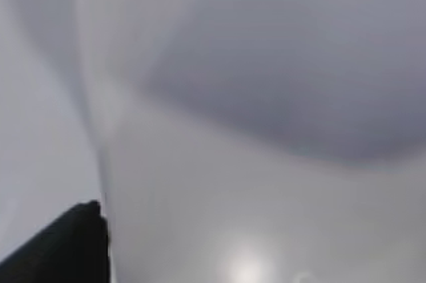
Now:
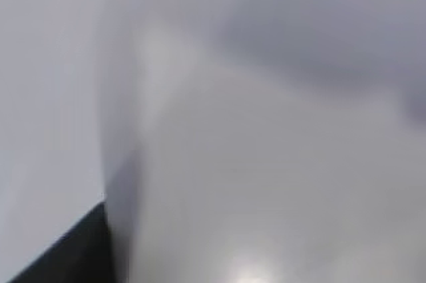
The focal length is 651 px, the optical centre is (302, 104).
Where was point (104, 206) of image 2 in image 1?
on the gripper
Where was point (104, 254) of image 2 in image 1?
on the gripper
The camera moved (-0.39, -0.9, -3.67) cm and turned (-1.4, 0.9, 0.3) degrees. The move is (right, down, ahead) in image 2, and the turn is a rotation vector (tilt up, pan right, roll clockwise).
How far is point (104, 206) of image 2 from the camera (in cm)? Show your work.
Match in image 1: it moves with the camera, so can't triangulate
Depth by eye ≈ 11.2 cm
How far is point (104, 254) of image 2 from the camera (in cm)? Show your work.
Match in image 1: it moves with the camera, so can't triangulate
Depth by eye ≈ 9.9 cm
